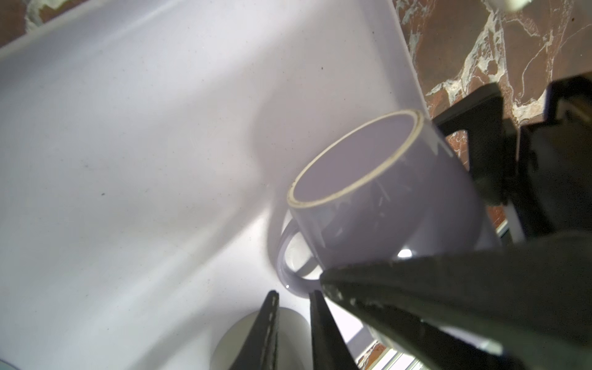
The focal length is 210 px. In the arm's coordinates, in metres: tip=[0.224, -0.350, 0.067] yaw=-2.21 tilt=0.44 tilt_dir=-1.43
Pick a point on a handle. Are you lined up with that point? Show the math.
Handle: pixel (297, 284)
Going straight down, the gripper lands at: (267, 249)
Error right in the picture ≈ 0.020 m
Error up in the picture ≈ -0.026 m
Picture right, in the arm's axes = (cos(yaw), sin(yaw)) = (cos(-2.21), sin(-2.21)) = (-0.597, -0.803)
Picture up, in the arm's axes = (-sin(yaw), cos(yaw)) = (0.803, -0.597)
Move = error right × picture right + error up × picture up = 0.020 × (-0.597, -0.803) + (-0.026) × (0.803, -0.597) = (-0.033, -0.001) m
New position = tip + move = (0.224, -0.350) + (-0.033, -0.001) = (0.191, -0.351) m
Distance to move = √((-0.033)² + (-0.001)²) = 0.033 m
Lined up (within 0.02 m)? 0.033 ≥ 0.02, so no
